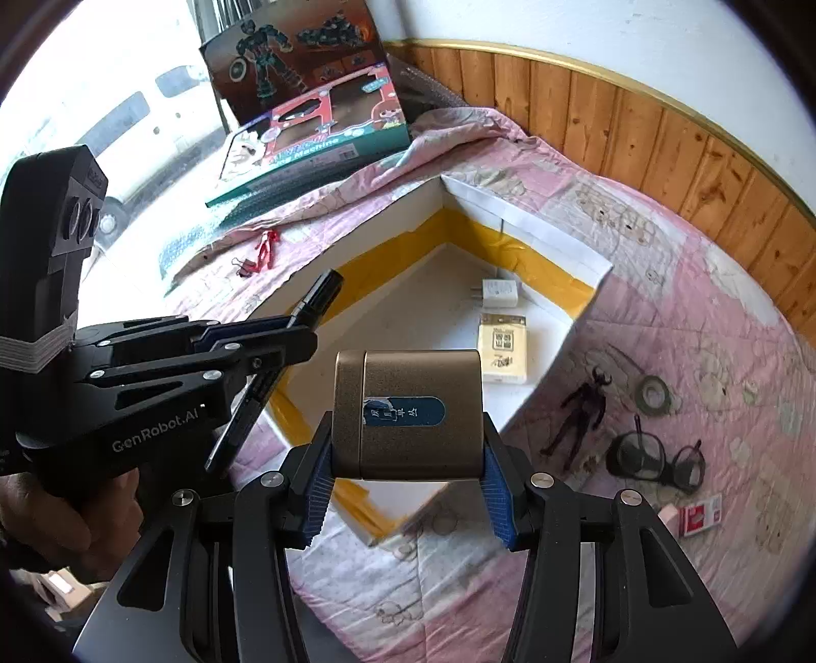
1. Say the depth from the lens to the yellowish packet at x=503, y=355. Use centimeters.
31.4
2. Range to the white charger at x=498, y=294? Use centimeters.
35.7
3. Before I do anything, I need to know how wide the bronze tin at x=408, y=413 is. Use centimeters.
5.0
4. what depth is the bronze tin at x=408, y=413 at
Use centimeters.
10.0
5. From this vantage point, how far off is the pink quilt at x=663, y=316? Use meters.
0.316
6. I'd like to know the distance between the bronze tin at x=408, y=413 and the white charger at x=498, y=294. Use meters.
0.290
